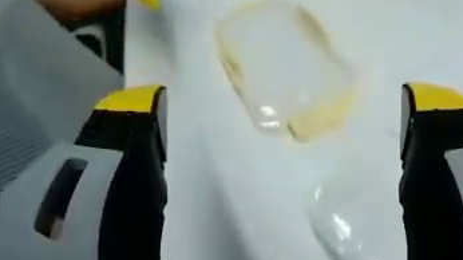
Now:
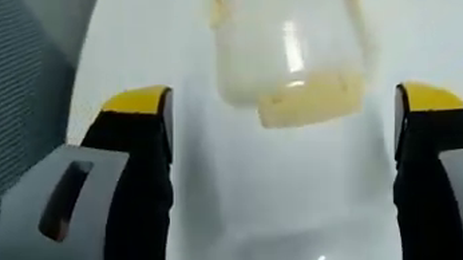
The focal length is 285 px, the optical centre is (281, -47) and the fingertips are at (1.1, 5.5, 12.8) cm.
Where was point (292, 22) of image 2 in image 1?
[288, 72]
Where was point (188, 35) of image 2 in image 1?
[217, 99]
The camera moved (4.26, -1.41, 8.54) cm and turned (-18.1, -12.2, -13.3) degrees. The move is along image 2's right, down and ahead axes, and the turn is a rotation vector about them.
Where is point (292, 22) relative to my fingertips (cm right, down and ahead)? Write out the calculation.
In image 1: (288, 72)
Lens distortion: small
Without the rotation = (288, 72) rotated by (18.1, 12.2, 13.3) degrees = (331, -17)
Disparity in x = 331 - 292 = 39 px
Pixels from centre = 331 - 281 = 50 px
Depth = (focal length * move right - pixels from centre * move ahead) / disparity = (285 * 4.26 - 50 * 8.54) / 39 = (1214.1 - 427) / 39 = 787.1 / 39 = 20.2 cm
Right of the camera = (x - centre x) * depth / focal length = (292 - 281) * 20.2 / 285 = 0.8 cm
Down from the camera = (y - centre y) * depth / focal length = (22 - (-47)) * 20.2 / 285 = 4.9 cm
From the fingertips = (right, down, depth) - fingertips = (0.8, 4.9, 20.2) - (1.1, 5.5, 12.8) = (-0.3, -0.6, 7.4) cm
Between the fingers? no
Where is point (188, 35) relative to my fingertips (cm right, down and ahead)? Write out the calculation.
In image 1: (217, 99)
Lens distortion: too large to triangulate
Estimated depth: about 19.8 cm
Right of the camera: about -6.9 cm
Down from the camera: about 6.1 cm
From the fingertips = (right, down, depth) - fingertips = (-6.9, 6.1, 19.8) - (1.1, 5.5, 12.8) = (-8.0, 0.6, 7.0) cm
Between the fingers? no
